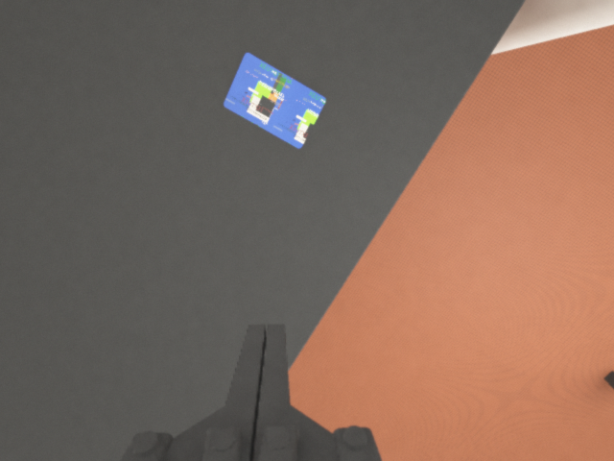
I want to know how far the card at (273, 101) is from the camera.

approx. 348 mm

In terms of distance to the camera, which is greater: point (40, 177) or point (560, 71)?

point (560, 71)

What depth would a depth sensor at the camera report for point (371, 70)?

approx. 333 mm

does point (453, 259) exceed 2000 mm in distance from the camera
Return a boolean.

false

